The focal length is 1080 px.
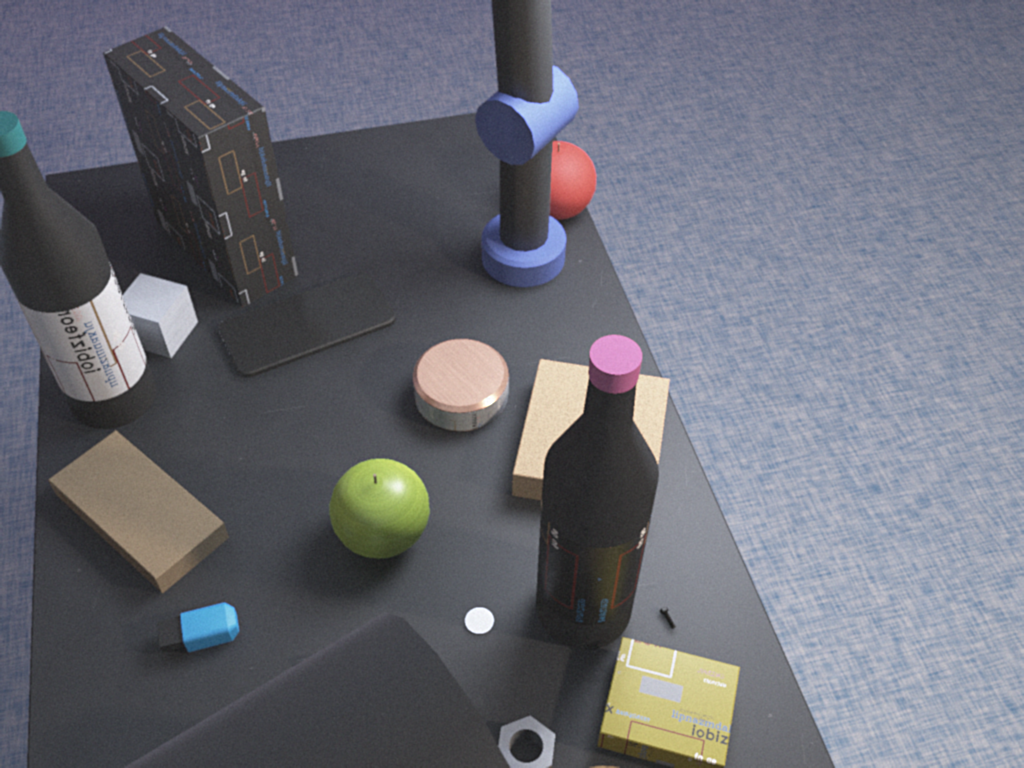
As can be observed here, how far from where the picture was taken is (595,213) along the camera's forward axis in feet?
7.716

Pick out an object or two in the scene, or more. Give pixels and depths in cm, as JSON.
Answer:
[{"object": "bottle", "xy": [596, 507], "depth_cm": 68.5}, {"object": "cube", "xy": [160, 313], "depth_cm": 98.4}]

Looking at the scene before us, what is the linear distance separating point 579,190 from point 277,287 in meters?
0.317

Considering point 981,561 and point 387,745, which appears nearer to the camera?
point 387,745

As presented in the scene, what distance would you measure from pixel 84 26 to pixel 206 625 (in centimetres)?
241.8

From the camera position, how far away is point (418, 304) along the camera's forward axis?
3.485 feet

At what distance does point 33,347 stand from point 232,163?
1.340 m

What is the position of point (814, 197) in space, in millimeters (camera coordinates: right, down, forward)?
(668, -412, 2393)

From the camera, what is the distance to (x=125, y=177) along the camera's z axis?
117.9 cm

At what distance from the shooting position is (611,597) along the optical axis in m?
0.773

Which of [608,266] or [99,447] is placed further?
[608,266]

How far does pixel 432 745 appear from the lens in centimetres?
28.0

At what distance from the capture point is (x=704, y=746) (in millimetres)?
757

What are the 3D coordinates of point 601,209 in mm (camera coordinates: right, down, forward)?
(195, -380, 2360)

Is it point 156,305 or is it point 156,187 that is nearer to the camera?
point 156,305

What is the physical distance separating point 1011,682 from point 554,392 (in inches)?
44.32

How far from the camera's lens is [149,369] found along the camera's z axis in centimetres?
97.3

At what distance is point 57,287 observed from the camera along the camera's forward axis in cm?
82.7
